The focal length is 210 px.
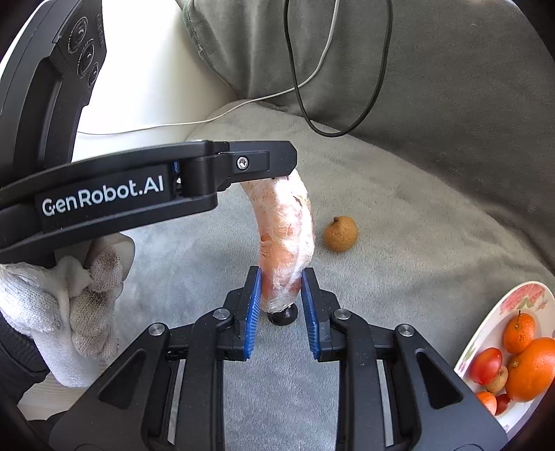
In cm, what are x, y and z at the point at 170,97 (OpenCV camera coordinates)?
(-16.0, -17.9, 24.9)

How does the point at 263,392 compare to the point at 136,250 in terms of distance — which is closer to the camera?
the point at 263,392

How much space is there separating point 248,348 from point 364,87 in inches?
8.74

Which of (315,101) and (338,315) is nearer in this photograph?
(338,315)

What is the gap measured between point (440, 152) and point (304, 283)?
0.189m

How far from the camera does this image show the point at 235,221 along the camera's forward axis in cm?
21.7

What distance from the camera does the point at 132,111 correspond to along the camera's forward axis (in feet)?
0.714

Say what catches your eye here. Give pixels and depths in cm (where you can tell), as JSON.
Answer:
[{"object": "white knit glove", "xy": [69, 305]}, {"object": "grey cushion", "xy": [399, 250], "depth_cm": 15.8}, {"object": "round brown fruit", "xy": [340, 234], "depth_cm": 16.0}, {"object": "small black knob", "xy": [283, 316], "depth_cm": 15.6}, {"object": "flowered plate", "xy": [493, 312]}]

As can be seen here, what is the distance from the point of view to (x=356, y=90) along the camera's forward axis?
6.93 inches

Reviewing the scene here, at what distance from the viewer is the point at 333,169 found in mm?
204

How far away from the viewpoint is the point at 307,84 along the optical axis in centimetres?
21.5

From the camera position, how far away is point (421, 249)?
0.498 feet

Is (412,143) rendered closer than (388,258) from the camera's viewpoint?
No

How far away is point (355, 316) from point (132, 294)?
276 millimetres

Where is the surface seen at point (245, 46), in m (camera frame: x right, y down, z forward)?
(-0.040, -0.211, 0.197)

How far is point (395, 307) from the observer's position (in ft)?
0.467

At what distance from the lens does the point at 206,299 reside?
0.633ft

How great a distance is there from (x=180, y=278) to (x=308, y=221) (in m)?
0.167
